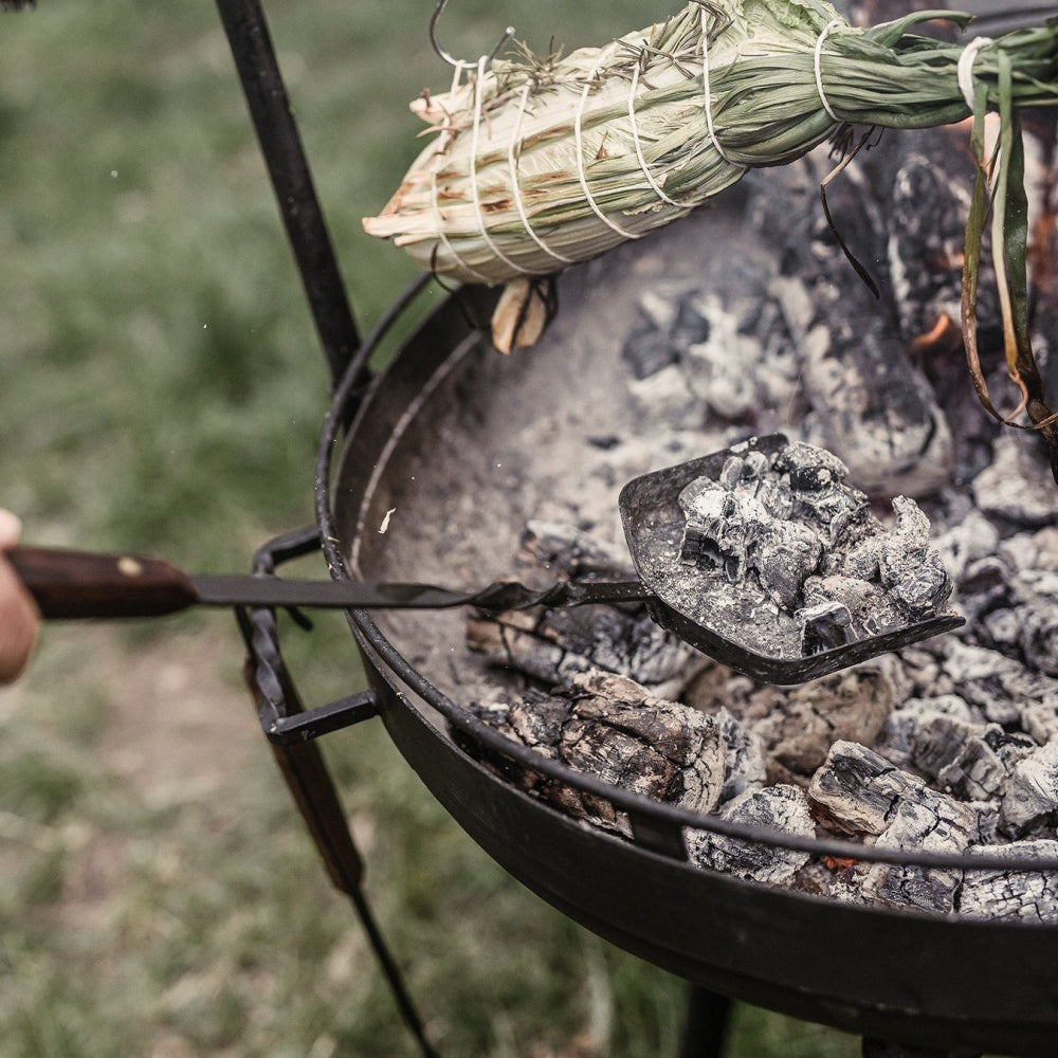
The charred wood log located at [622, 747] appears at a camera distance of 0.679 m.
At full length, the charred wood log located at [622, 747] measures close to 0.131 m.
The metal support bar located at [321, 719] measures 0.012 m across.
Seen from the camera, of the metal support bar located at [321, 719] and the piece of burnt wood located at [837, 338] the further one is the piece of burnt wood.
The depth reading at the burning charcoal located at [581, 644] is 0.762 m.
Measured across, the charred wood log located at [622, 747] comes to 0.065 m.
